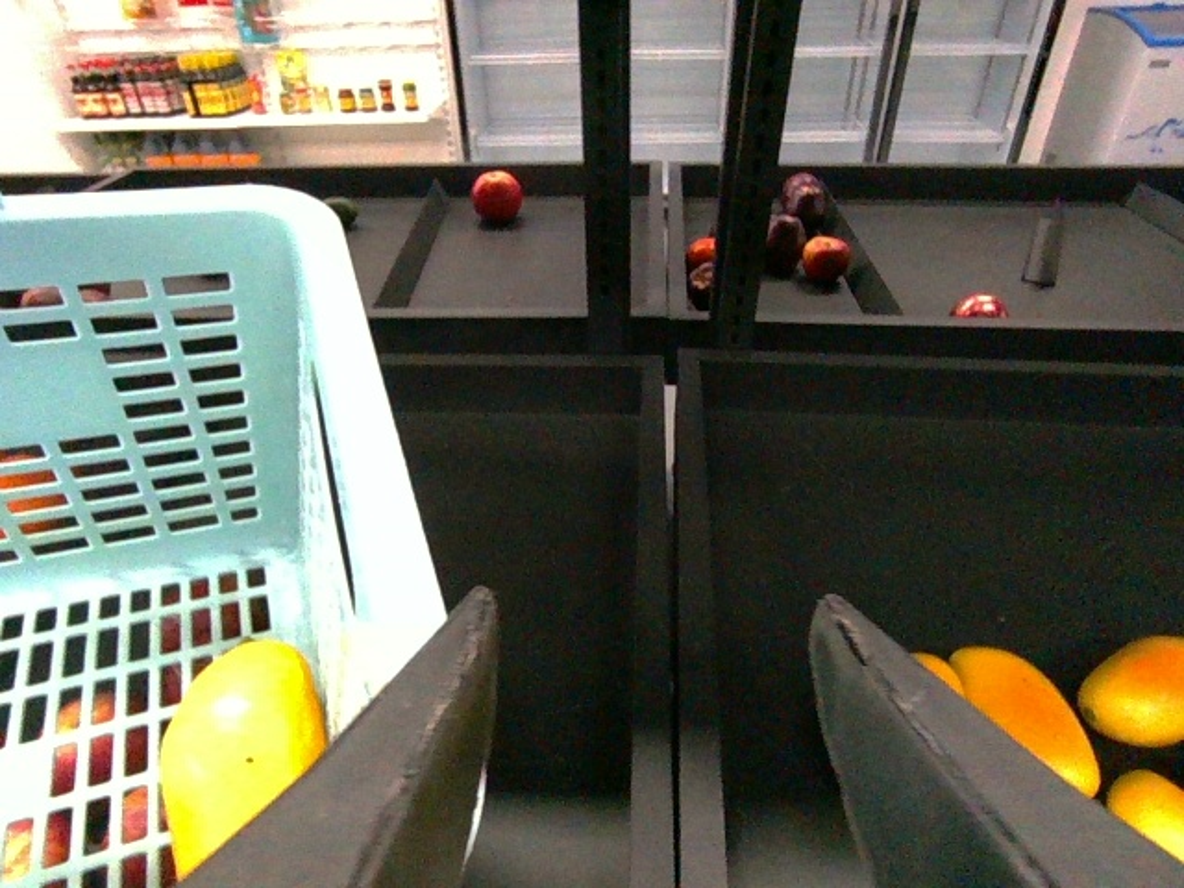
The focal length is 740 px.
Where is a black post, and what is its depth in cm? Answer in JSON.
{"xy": [763, 36], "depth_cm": 68.4}
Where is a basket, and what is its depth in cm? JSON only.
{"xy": [204, 470], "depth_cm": 35.9}
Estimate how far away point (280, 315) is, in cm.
31.8
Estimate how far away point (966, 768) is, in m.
0.07
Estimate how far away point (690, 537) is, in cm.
62.8
